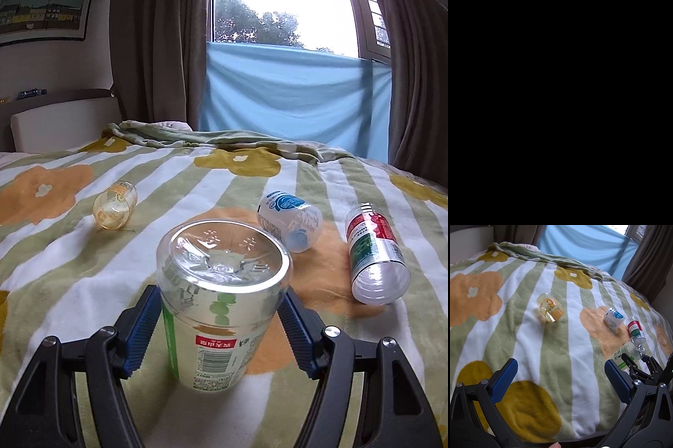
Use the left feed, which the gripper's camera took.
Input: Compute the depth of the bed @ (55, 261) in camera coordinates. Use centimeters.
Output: 22.0
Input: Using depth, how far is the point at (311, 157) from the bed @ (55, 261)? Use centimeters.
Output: 67.4
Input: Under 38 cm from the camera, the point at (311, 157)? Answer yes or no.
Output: no
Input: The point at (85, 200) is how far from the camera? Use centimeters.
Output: 38.1
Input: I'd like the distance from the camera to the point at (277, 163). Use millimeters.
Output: 549
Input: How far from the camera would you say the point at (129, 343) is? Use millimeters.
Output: 66
